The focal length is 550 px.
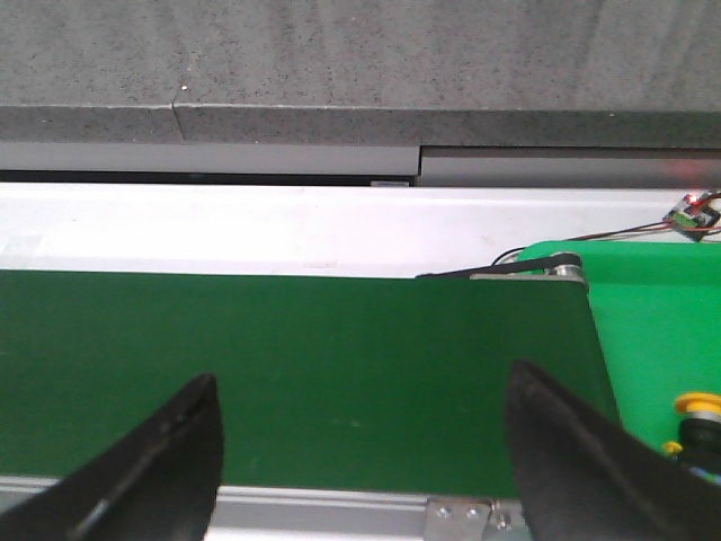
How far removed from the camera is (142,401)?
33.3 centimetres

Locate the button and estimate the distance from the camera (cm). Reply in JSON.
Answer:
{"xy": [697, 405], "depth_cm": 36.1}

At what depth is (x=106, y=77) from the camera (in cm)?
52.9

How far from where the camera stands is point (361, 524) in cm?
33.3

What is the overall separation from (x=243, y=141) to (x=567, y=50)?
0.319 meters

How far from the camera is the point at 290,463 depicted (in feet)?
1.001

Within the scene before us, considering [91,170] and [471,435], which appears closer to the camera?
[471,435]

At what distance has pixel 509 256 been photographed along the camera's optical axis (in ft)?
1.586

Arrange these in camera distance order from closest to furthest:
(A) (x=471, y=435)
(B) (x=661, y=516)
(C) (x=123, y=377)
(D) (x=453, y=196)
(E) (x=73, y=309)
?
(B) (x=661, y=516)
(A) (x=471, y=435)
(C) (x=123, y=377)
(E) (x=73, y=309)
(D) (x=453, y=196)

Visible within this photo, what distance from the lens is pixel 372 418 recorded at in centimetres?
32.0

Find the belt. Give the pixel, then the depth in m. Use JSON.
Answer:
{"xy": [294, 373], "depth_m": 0.342}

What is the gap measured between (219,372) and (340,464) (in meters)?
0.096

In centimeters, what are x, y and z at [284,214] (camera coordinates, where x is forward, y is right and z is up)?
(53.4, -7.0, 4.1)

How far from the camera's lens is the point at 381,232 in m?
0.512

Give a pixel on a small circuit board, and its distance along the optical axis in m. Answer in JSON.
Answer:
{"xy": [693, 210], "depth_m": 0.500}

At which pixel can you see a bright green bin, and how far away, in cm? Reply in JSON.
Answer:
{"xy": [659, 327], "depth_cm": 43.2}

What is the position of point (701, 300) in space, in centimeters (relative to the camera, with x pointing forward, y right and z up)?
(44.5, 27.4, -3.4)

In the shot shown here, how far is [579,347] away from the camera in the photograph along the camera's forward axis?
34.7cm

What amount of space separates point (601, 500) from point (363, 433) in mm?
252

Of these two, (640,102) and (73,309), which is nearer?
(73,309)

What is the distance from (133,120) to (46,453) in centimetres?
30.5
